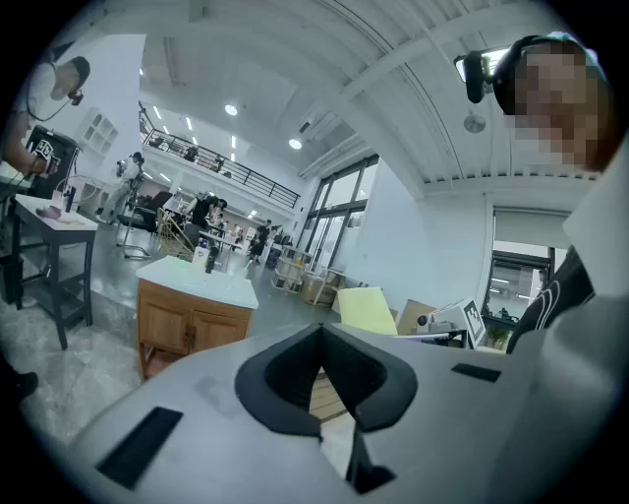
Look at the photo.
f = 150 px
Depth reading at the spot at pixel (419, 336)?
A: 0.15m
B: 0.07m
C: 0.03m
A
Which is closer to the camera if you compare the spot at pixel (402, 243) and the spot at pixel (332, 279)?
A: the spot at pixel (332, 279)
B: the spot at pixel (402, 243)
B
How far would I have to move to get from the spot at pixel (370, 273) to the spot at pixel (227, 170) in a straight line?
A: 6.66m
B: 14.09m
A
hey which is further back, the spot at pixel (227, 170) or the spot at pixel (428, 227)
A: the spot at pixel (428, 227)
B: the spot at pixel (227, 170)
B
